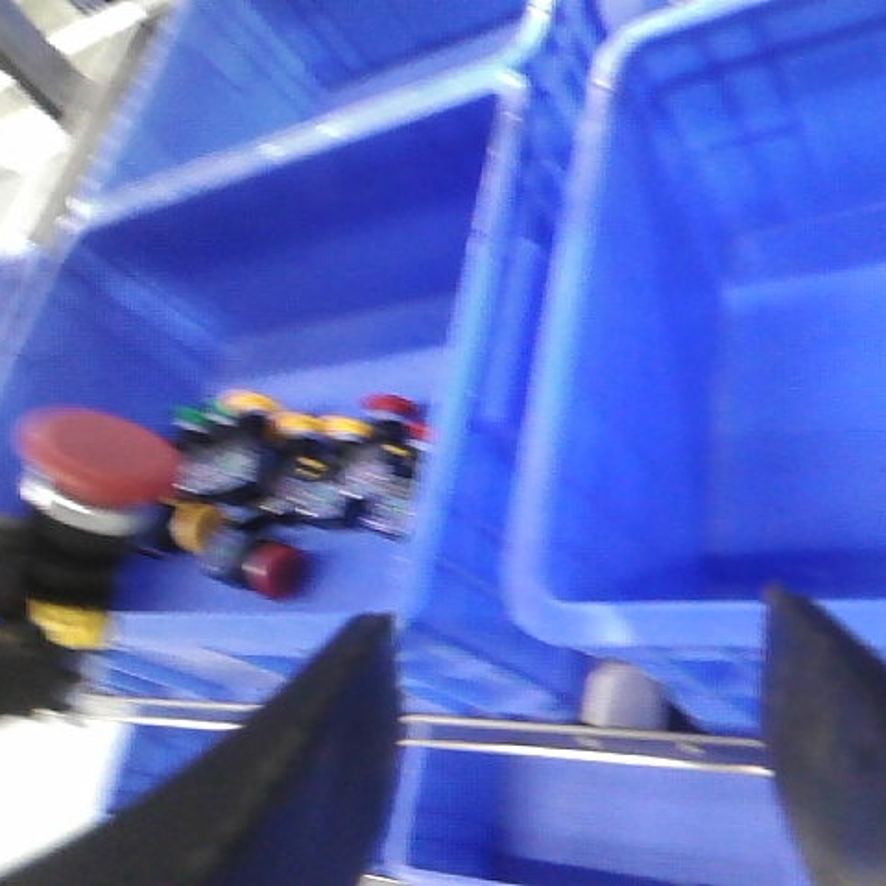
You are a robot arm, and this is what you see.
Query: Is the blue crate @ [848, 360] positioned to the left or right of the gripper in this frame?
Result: Right.
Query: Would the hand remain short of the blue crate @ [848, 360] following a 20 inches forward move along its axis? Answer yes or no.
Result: No.
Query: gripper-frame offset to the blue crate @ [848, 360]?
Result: Right by 6.1 inches / down by 2.8 inches / forward by 14.6 inches.
